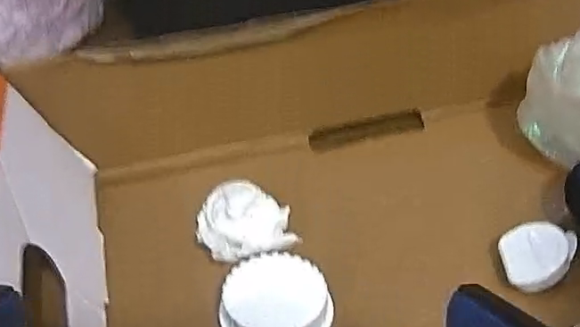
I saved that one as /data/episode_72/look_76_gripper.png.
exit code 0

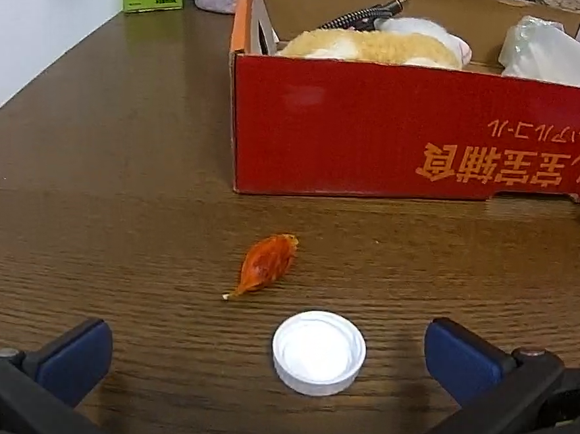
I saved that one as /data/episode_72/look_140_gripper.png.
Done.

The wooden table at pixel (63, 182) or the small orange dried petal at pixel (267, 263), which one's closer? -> The small orange dried petal, it seems.
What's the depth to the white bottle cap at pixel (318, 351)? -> Maybe 6.0 in.
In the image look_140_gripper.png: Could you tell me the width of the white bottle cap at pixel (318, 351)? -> That'd be about 1.2 in.
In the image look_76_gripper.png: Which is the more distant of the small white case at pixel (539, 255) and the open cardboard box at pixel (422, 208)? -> The open cardboard box is more distant.
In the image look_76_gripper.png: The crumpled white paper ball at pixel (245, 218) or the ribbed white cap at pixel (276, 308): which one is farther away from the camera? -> The crumpled white paper ball is farther.
